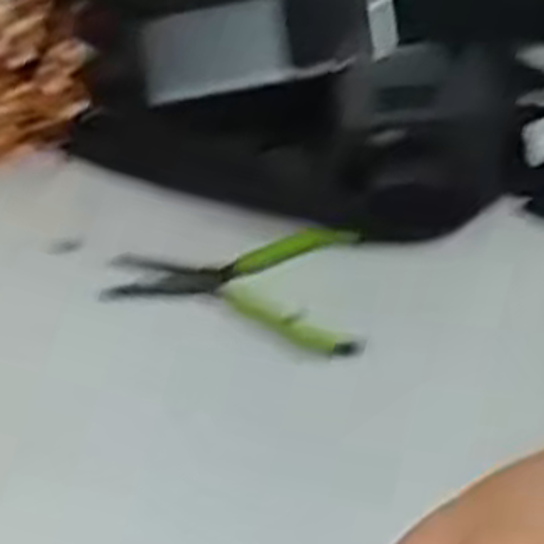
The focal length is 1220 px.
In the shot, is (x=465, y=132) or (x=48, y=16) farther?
(x=48, y=16)

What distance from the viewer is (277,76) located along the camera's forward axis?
601mm

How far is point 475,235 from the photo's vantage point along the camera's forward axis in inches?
23.48

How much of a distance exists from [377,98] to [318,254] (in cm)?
8.2

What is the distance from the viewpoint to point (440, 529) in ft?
1.089

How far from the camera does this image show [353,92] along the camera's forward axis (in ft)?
1.807

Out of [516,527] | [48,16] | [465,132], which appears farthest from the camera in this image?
[48,16]

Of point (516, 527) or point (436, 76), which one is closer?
point (516, 527)

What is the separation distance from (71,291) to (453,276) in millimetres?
182

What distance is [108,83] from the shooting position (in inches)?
25.93

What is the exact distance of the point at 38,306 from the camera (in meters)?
0.569

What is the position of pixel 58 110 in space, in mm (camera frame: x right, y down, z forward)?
(-111, -84, 633)

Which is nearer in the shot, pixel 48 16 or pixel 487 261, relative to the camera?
pixel 487 261

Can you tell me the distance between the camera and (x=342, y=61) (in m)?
0.595

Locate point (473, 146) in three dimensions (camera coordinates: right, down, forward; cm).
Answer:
(9.3, -5.8, 56.2)

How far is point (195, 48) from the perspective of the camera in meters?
0.616

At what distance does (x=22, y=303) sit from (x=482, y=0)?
1.039 feet

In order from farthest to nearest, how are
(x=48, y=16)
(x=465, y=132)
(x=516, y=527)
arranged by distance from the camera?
(x=48, y=16), (x=465, y=132), (x=516, y=527)

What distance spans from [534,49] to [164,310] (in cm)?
28.3

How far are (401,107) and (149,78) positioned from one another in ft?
0.507

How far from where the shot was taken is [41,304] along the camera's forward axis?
569 mm

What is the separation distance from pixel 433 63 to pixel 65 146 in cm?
19.5

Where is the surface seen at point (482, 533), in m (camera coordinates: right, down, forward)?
(0.055, 0.068, 0.325)
